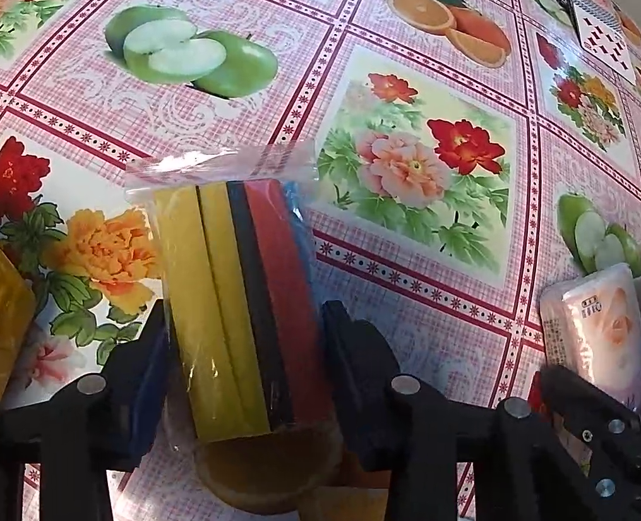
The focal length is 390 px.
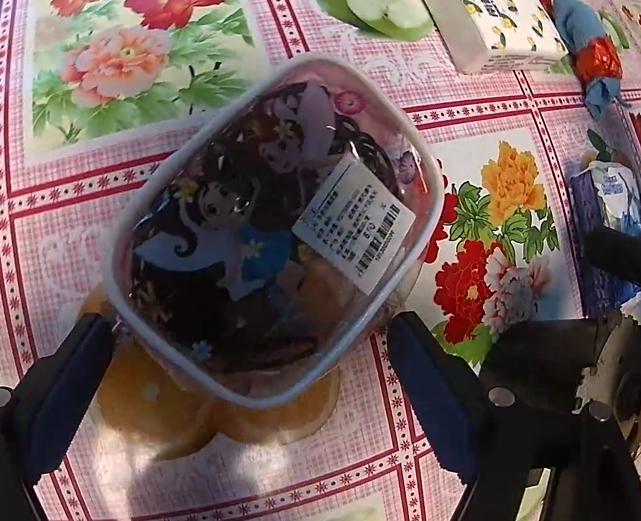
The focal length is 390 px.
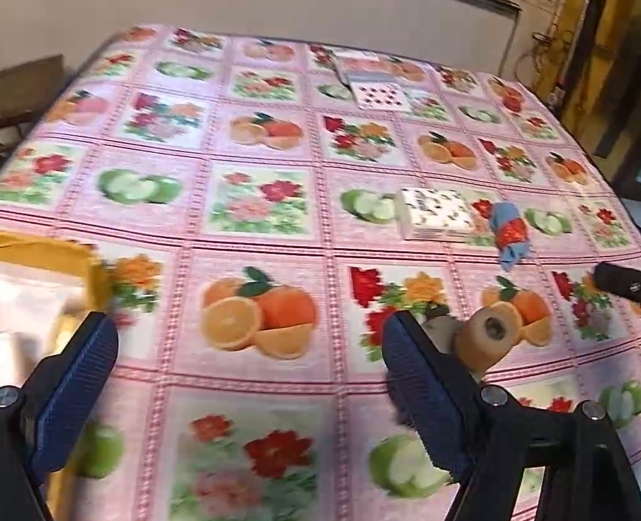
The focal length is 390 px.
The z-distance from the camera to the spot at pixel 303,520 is 204 millimeters.
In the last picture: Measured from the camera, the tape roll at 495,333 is 210 millimeters away.
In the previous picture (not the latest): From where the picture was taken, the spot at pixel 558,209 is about 171 millimeters away.
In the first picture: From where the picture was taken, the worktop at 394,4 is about 197 millimeters away.
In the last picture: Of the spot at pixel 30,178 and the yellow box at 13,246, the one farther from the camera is the spot at pixel 30,178.
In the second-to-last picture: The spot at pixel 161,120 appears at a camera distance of 121 millimeters.
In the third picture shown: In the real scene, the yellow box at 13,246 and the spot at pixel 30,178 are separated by 122 millimeters, point to point.
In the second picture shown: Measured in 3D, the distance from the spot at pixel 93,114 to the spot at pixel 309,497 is 159 millimeters.
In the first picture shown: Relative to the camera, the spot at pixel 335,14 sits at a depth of 181 millimeters.
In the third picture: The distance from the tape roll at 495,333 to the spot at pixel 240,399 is 165 millimeters.
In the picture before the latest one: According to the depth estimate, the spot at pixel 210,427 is 118 millimeters from the camera.
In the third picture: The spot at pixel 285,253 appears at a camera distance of 335 millimeters.
